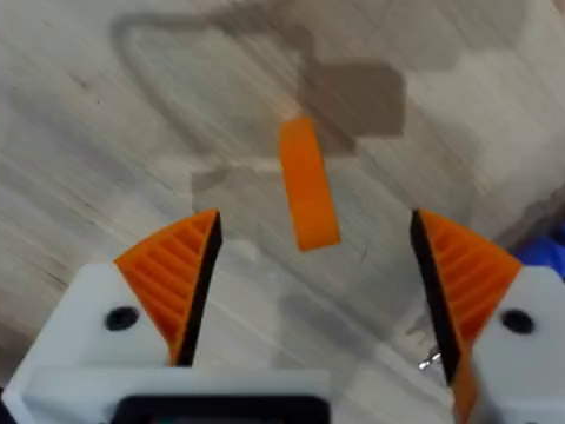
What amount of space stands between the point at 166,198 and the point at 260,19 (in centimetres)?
12.2

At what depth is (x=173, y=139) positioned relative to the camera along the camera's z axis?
261mm

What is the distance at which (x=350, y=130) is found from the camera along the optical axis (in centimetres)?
25.8

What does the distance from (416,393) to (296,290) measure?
0.14 metres

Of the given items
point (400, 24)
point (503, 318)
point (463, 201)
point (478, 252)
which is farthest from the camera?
point (463, 201)

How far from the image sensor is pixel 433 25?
0.23m

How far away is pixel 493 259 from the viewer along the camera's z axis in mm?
167

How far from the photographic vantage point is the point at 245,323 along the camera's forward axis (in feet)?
1.04

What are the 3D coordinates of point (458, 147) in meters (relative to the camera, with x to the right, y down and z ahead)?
(0.110, -0.040, 0.262)

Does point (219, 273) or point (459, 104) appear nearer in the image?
point (459, 104)

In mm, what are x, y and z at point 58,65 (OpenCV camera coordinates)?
(-123, -81, 244)

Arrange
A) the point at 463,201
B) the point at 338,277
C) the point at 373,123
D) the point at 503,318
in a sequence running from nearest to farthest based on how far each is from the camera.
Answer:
the point at 503,318 < the point at 373,123 < the point at 463,201 < the point at 338,277

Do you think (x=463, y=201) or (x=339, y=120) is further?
(x=463, y=201)

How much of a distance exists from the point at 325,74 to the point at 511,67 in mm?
109

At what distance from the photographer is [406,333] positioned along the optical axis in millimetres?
322

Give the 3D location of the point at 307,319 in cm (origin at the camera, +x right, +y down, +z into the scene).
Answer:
(1.9, 7.9, 31.6)

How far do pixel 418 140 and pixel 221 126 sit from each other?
0.12 m

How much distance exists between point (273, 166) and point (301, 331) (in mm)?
130

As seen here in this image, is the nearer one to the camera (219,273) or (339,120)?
(339,120)

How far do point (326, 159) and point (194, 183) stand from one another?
0.08 meters

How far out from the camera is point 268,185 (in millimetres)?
273

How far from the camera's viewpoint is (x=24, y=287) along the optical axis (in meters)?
0.30

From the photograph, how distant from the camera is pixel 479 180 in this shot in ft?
0.89
